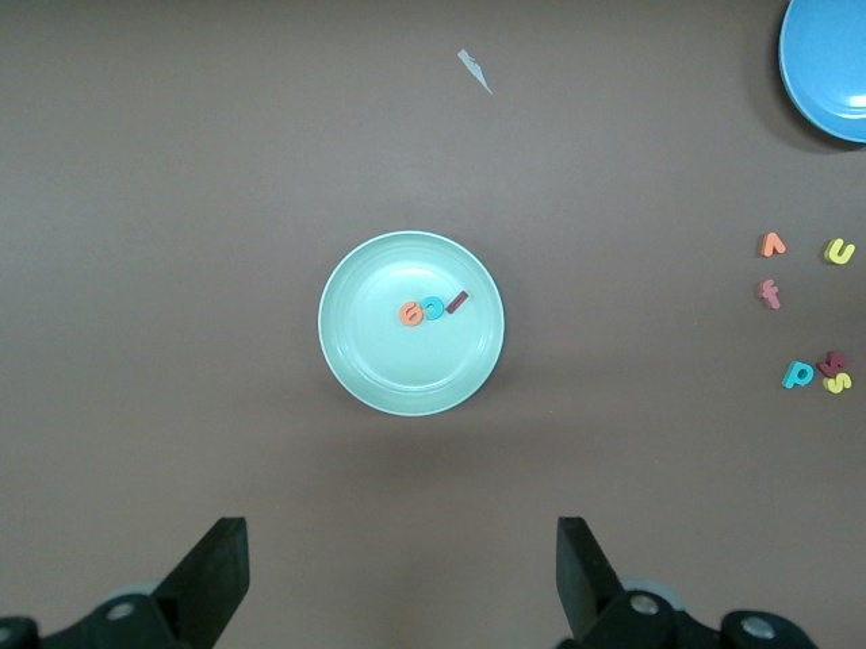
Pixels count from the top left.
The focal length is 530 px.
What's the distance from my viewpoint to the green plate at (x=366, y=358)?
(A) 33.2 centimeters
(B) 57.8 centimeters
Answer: (B)
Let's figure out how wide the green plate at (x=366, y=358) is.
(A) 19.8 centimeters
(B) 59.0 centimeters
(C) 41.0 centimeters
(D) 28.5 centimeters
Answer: (A)
